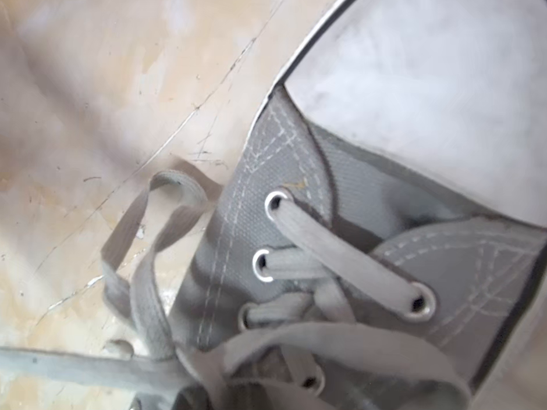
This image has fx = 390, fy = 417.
Q1. does the spot at (348,387) exceed 1.7 inches in distance from the camera
Format: JSON
A1. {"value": true}

Q2. Is the spot at (334,50) more than 3 inches from where the picture was taken? Format: JSON
A2. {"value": true}

Q3. Depth estimate for the spot at (295,173), please. In inches, please. Format: JSON
A3. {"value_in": 4.1}

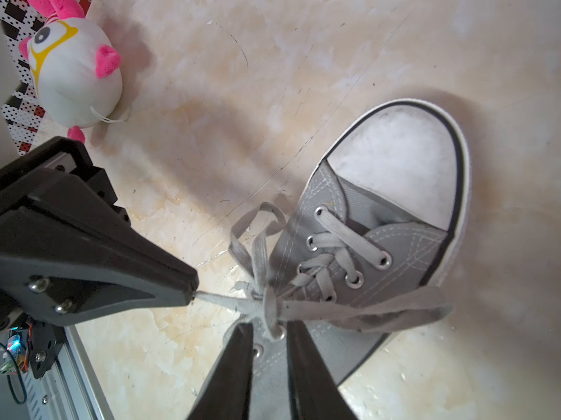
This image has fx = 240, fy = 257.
Q4. does the spot at (413,81) exceed 20 inches in distance from the camera
Format: JSON
A4. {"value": false}

Q5. Is the spot at (537,126) more than 2.2 inches from where the picture was taken? Format: JSON
A5. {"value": true}

Q6. Depth estimate for the spot at (535,281), please. In inches, please. Format: JSON
A6. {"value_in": 5.1}

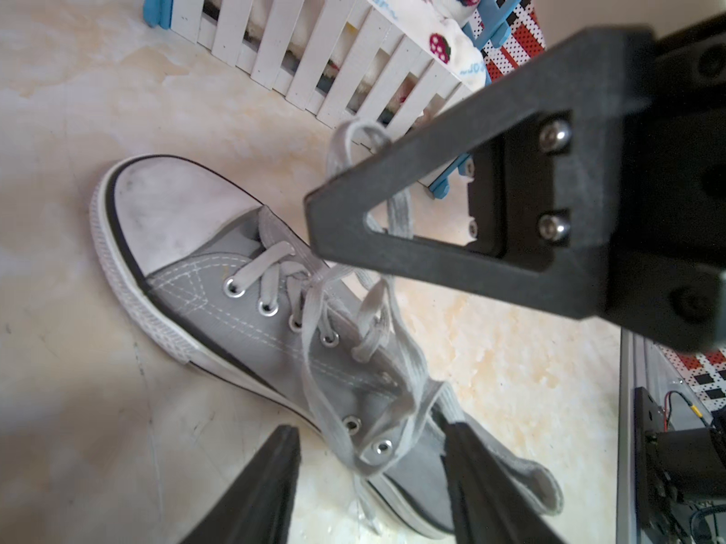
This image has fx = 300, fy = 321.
Q7. does the spot at (272,422) exceed 4.3 inches in distance from the camera
Format: JSON
A7. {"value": true}

Q8. Is the spot at (651,188) more than 4 inches from where the picture was taken? Format: JSON
A8. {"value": false}

Q9. Depth estimate for the spot at (513,375), please. In inches, please. Format: JSON
A9. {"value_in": 11.3}

